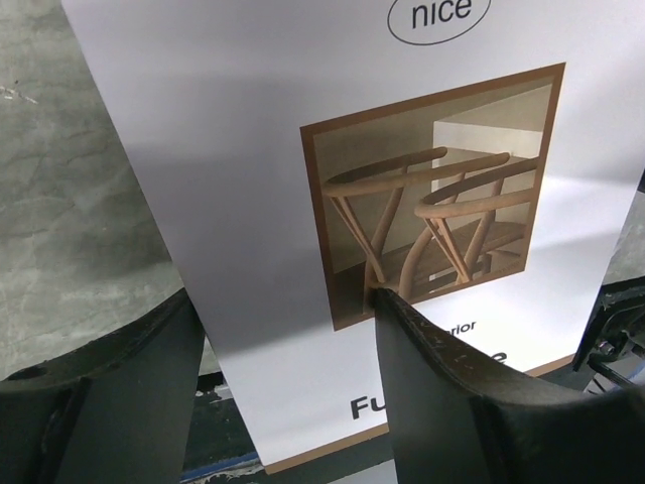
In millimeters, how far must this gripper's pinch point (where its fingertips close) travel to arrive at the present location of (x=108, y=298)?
73

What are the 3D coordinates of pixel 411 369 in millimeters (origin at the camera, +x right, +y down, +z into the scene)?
(19, 27, 94)

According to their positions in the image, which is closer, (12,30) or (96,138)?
(12,30)

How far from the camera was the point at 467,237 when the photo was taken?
0.476 feet

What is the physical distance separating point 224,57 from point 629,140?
0.422 feet

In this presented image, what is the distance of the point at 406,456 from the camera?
9.8 centimetres

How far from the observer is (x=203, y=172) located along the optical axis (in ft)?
0.342

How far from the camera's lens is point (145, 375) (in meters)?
0.086

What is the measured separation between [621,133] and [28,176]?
0.184 m

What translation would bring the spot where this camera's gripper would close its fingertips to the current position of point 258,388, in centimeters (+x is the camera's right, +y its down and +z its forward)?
(-1.3, 3.4, 0.5)

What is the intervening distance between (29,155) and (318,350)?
0.363ft

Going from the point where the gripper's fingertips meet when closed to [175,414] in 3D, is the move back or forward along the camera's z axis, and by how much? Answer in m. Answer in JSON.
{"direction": "back", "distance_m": 0.044}

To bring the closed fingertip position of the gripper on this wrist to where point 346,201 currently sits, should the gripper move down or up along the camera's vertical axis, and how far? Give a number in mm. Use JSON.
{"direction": "up", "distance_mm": 30}

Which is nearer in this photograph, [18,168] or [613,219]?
[18,168]

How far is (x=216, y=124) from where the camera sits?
0.325ft

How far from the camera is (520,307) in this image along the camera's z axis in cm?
17.4

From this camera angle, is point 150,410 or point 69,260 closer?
point 150,410

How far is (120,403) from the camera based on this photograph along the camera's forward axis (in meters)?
0.075

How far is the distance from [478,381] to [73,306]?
0.145 m

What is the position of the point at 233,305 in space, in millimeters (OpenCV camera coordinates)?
(-27, 19, 129)

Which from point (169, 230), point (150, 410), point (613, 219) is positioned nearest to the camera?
point (150, 410)

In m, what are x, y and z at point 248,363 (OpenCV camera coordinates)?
(-0.025, 0.041, 0.144)

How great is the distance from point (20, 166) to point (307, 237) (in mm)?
89

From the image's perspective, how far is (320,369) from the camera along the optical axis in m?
0.159

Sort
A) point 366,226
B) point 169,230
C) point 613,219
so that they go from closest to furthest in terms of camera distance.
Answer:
point 169,230 → point 366,226 → point 613,219

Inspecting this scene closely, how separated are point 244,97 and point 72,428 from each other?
7.2 centimetres

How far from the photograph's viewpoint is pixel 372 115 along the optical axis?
0.110 metres
